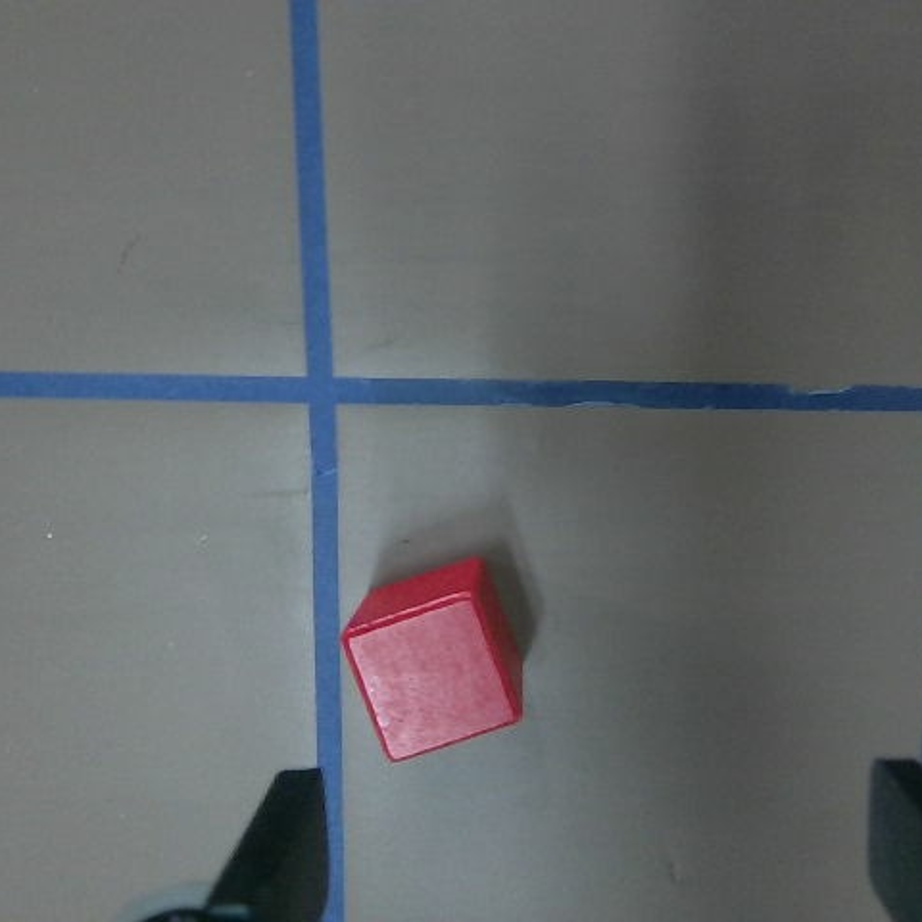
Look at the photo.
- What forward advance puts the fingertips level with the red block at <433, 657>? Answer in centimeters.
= 13.7
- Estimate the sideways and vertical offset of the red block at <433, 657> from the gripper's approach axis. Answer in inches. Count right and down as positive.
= -1.7, 0.9
